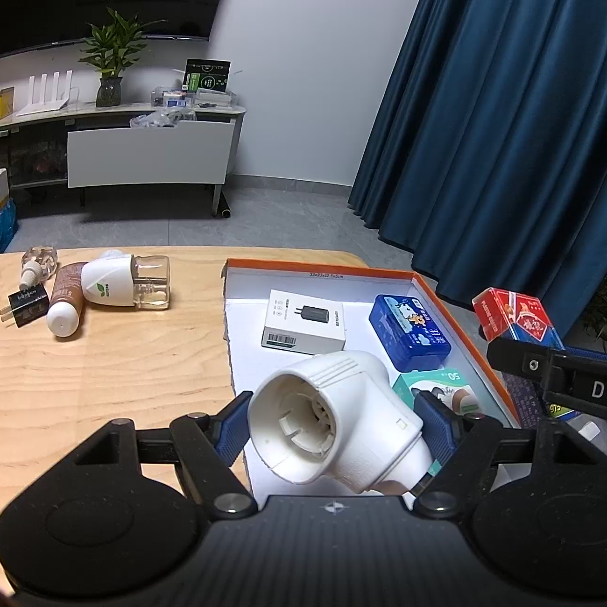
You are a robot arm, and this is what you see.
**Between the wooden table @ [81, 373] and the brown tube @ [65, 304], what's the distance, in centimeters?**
around 6.7cm

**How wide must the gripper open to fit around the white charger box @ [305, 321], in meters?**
around 0.074m

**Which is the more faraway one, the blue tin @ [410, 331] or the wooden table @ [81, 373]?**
the blue tin

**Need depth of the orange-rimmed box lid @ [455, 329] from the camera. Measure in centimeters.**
around 35.3cm

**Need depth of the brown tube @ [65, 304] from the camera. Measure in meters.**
around 0.241m

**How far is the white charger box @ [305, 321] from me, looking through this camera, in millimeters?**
around 319mm

